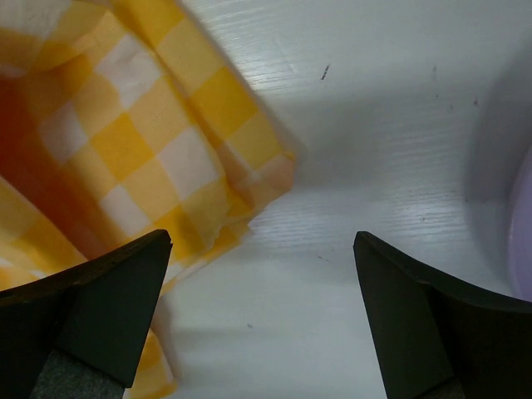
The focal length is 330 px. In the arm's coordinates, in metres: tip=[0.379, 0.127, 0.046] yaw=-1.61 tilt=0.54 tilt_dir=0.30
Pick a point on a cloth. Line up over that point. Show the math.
Cloth: at (134, 135)
Spot straight below the gripper: (272, 215)
Offset right in the picture ≈ -0.065 m
Offset up in the picture ≈ 0.043 m
Picture right, in the arm's axes = (cos(yaw), sin(yaw)) = (cos(-1.61), sin(-1.61)) = (-0.039, -0.999)
Picture up, in the arm's axes = (-sin(yaw), cos(yaw)) = (0.999, -0.039)
Move = offset right × picture right + offset up × picture up = -0.065 × (-0.039, -0.999) + 0.043 × (0.999, -0.039) = (0.045, 0.063) m
Goal = tip + move = (0.379, 0.127) + (0.045, 0.063) = (0.424, 0.190) m
Distance to move = √(0.045² + 0.063²) = 0.077 m
Lined up to begin with (within 0.02 m)? 0.077 ≥ 0.02, so no
